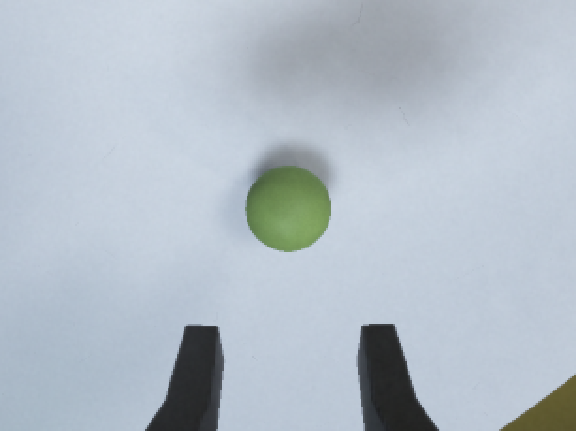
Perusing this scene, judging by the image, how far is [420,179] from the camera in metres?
0.238

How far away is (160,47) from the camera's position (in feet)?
0.668

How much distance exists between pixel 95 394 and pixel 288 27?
1.176ft

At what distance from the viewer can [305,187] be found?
21.4 cm

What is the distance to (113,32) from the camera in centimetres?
20.0

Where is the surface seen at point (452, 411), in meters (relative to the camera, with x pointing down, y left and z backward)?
(0.163, -0.138, -0.378)

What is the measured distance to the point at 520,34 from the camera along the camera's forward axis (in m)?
0.186

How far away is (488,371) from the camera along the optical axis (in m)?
0.339

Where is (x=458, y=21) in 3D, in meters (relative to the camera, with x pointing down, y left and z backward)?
(-0.081, -0.070, -0.186)

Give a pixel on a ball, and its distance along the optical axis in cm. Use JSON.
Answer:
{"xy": [288, 207], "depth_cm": 21.0}

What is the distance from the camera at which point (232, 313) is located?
0.312 m

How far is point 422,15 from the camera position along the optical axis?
0.187 metres
